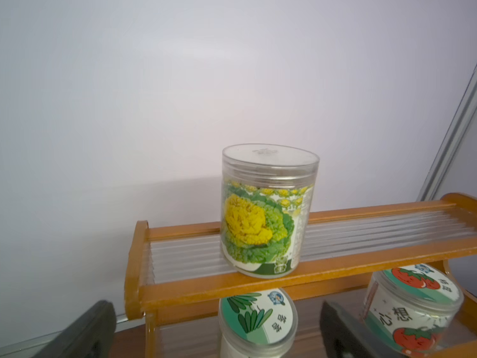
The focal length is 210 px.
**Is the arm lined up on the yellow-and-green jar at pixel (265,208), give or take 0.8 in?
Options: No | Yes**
No

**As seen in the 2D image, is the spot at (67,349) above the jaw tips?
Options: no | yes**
no

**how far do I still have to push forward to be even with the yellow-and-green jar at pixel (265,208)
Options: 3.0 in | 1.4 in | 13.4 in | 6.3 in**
3.0 in

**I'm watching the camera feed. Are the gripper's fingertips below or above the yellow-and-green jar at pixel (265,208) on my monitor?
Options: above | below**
below

